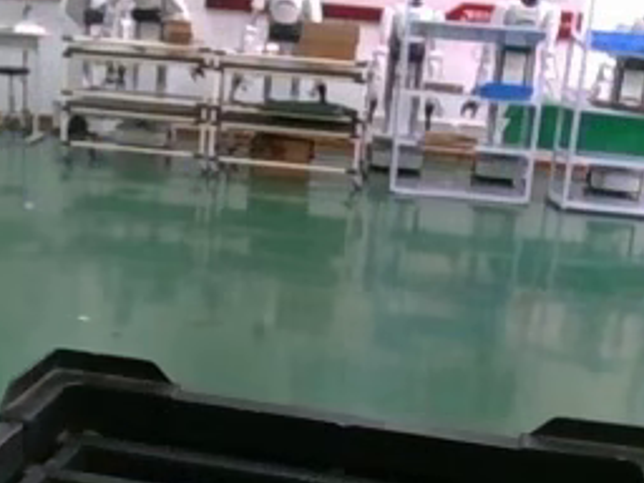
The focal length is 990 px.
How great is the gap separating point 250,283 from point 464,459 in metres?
3.785

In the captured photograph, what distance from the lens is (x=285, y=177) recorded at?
696.4 centimetres

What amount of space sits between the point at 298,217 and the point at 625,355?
8.182 feet

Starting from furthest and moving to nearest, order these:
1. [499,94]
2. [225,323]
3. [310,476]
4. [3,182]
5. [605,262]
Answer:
[499,94] → [3,182] → [605,262] → [225,323] → [310,476]

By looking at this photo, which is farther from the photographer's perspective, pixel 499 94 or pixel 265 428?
pixel 499 94

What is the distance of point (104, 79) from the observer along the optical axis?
23.066 feet

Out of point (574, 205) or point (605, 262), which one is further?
point (574, 205)

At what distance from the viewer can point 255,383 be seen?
3.050m

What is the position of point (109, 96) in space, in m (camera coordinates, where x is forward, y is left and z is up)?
(6.908, 1.482, 0.997)

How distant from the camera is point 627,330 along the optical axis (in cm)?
409.1

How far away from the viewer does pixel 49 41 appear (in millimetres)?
7260

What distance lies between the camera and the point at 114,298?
151.45 inches

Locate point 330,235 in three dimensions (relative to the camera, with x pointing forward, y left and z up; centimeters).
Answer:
(543.2, -4.2, 2.7)

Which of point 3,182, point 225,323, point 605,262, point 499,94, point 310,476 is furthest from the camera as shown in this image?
point 499,94

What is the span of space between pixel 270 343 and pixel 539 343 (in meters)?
1.066

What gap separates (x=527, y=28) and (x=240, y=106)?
1942mm

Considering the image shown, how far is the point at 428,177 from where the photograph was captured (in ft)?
23.074

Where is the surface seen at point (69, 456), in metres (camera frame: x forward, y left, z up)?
(0.495, 0.130, -0.111)

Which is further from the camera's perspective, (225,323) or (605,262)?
(605,262)

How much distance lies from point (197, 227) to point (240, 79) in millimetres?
1875

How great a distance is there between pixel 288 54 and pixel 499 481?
20.859 ft

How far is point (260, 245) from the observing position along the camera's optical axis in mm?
5006

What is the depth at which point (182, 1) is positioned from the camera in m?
7.162
